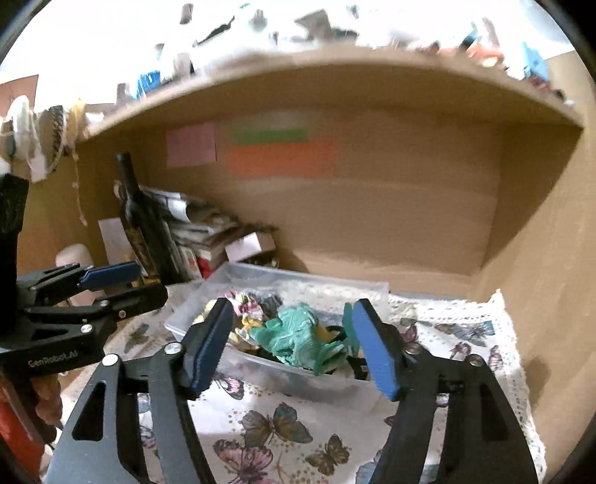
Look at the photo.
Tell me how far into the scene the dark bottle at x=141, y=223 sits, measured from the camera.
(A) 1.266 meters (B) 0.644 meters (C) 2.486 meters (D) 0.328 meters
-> (D) 0.328 meters
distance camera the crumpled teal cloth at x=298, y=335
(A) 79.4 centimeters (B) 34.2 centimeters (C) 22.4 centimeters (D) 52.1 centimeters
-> (C) 22.4 centimeters
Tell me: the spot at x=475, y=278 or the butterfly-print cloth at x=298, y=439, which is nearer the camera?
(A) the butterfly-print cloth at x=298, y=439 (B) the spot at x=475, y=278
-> (A) the butterfly-print cloth at x=298, y=439
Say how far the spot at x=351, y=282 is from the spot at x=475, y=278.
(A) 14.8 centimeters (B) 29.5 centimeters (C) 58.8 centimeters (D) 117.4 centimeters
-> (B) 29.5 centimeters
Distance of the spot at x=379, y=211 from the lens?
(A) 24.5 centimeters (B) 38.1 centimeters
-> (B) 38.1 centimeters
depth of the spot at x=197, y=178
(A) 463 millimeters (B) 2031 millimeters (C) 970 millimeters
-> (A) 463 millimeters
